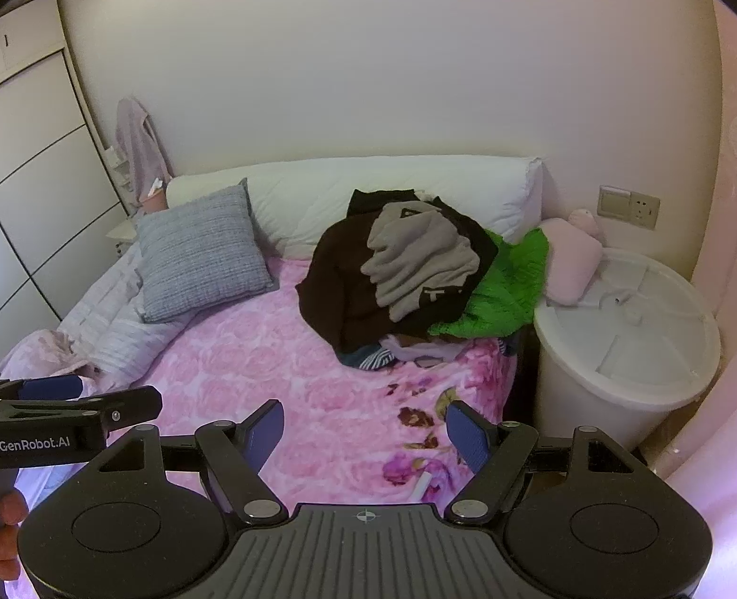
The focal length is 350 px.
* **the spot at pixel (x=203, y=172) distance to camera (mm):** 1404
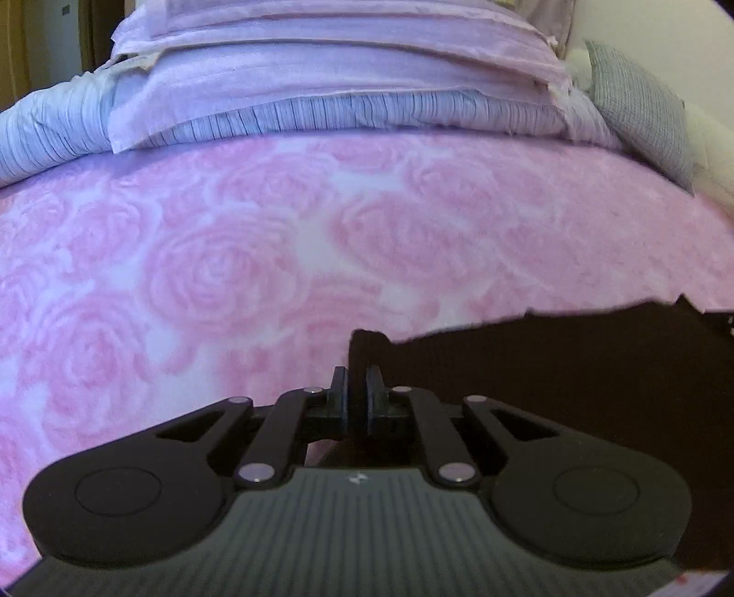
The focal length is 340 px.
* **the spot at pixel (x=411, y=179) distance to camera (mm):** 342
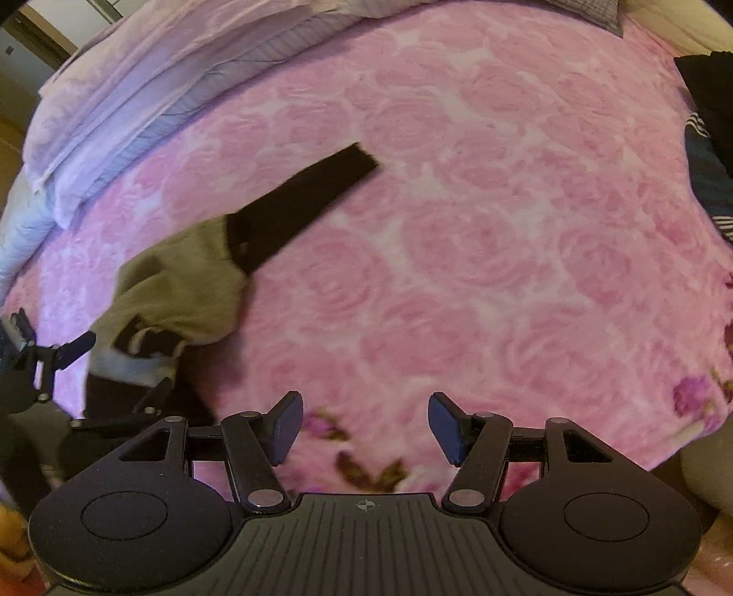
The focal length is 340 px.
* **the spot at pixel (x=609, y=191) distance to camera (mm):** 308
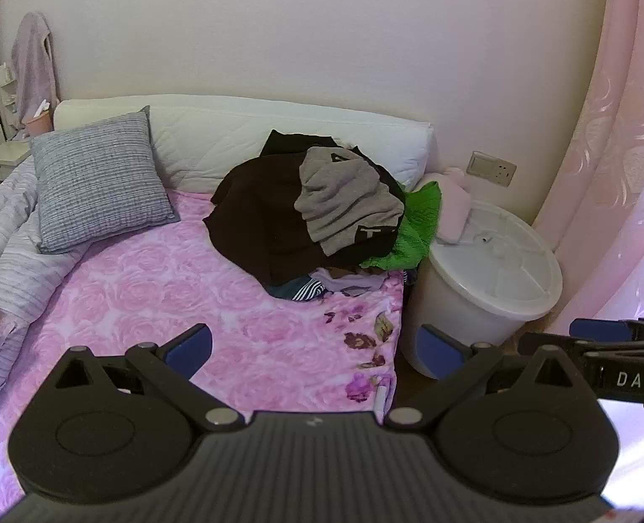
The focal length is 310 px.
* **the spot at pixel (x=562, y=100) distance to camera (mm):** 715
